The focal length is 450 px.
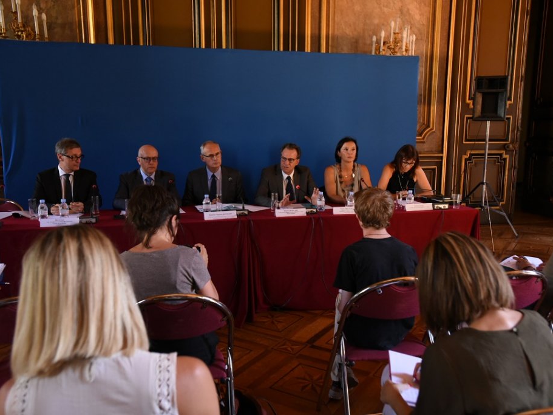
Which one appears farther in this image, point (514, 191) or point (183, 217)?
point (514, 191)

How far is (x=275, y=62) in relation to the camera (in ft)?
14.5

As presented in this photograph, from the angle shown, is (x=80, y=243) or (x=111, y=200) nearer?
(x=80, y=243)

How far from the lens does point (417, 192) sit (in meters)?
3.92

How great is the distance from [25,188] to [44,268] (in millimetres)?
3621

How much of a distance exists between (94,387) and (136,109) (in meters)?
3.70

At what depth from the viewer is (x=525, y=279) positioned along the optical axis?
5.48ft

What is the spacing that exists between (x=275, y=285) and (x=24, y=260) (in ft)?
7.30

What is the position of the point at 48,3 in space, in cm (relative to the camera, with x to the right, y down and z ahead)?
(-220, -196, 435)

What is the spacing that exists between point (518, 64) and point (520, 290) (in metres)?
4.96

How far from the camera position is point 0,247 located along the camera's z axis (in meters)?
2.49

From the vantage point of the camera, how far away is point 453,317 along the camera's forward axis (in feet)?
3.19

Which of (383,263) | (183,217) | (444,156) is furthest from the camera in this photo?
(444,156)

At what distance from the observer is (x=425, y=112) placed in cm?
557

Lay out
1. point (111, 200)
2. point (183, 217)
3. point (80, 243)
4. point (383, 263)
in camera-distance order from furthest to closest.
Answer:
point (111, 200), point (183, 217), point (383, 263), point (80, 243)

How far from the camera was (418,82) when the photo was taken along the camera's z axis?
5.41m

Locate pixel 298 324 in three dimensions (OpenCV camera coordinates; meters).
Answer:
(0.14, 0.76, 2.90)

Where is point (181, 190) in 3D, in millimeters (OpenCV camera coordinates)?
(-926, -166, 4399)

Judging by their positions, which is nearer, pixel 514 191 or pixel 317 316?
pixel 317 316

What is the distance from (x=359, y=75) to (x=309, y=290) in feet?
8.48

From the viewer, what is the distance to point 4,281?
2510 millimetres

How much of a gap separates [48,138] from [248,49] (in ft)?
7.11

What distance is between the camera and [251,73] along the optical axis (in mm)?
4374
